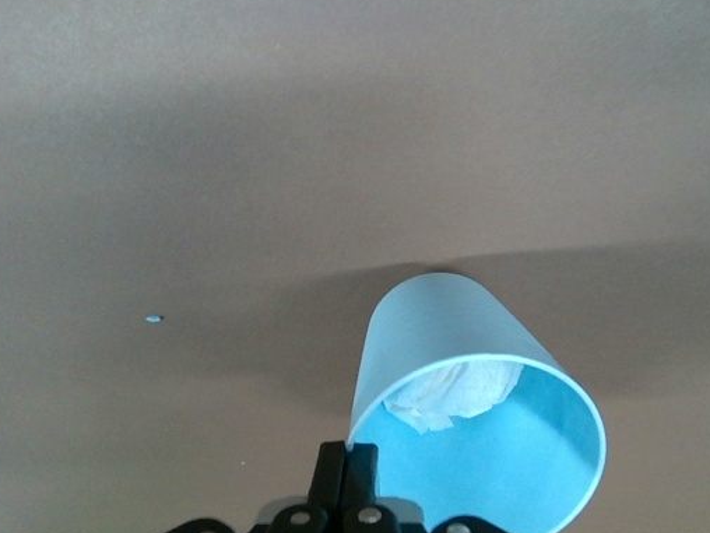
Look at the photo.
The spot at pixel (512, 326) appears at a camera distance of 17.7 centimeters.
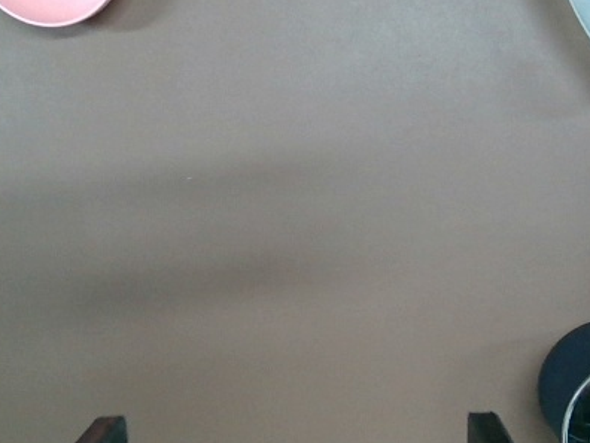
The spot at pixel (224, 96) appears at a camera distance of 57.3 centimeters.
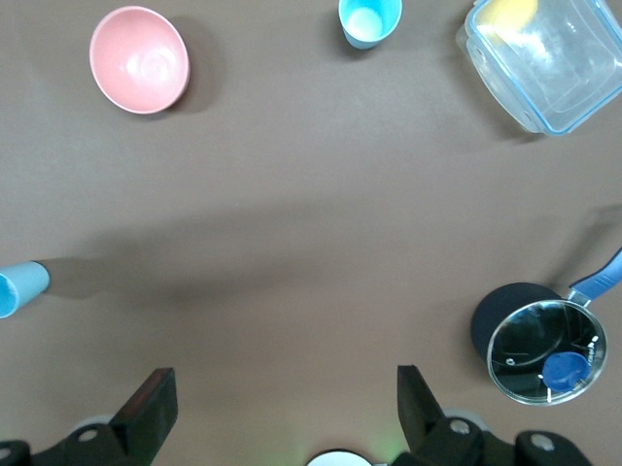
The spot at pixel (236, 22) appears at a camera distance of 54.0 centimeters.
